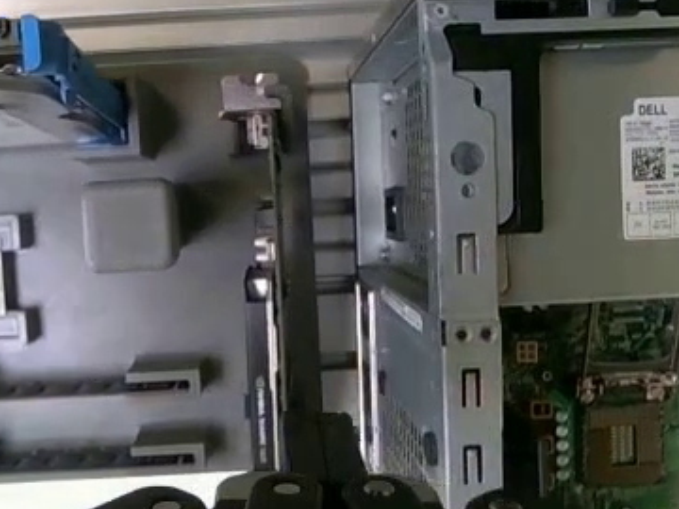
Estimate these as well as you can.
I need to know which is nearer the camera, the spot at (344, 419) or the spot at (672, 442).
The spot at (344, 419)

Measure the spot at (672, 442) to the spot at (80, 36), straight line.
Approx. 36.1 cm

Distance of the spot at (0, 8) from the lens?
Approx. 35.1 cm

